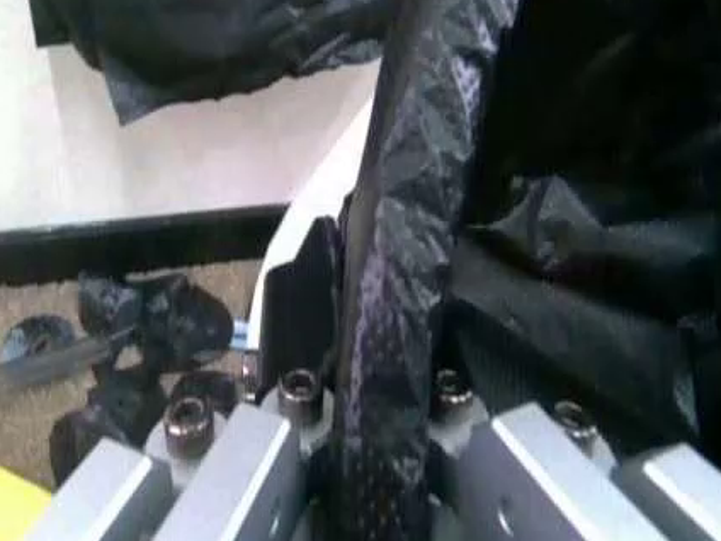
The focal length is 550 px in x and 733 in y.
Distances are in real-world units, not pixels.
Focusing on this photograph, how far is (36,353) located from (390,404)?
46.6 centimetres

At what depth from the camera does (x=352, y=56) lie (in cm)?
38.7

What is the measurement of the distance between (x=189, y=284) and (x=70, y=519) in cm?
48.8

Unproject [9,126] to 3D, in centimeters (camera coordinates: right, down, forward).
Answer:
(-27.2, -8.4, 39.3)

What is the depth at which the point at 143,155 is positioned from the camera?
468 millimetres

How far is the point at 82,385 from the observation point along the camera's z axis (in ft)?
1.479

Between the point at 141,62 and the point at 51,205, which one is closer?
the point at 141,62

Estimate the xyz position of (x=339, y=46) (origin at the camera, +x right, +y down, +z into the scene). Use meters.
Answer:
(-0.015, -0.114, 0.371)

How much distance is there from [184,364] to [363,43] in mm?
268

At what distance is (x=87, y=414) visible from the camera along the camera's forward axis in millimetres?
435

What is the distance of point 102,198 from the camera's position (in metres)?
0.473

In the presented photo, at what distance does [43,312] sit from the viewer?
473 millimetres

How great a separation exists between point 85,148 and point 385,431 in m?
0.436

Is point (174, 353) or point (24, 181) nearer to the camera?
point (24, 181)

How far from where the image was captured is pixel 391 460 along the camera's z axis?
83 mm

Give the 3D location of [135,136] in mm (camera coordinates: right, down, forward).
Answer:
(-194, -87, 452)

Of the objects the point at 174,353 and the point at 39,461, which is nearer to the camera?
the point at 39,461

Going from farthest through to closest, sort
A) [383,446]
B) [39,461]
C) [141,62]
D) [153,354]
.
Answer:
[153,354] > [39,461] > [141,62] > [383,446]

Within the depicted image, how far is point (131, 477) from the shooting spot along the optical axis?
0.073m

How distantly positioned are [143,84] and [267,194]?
0.756ft

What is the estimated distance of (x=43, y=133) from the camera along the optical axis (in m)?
0.411

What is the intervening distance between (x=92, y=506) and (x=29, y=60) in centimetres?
39.5

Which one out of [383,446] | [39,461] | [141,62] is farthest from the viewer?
[39,461]
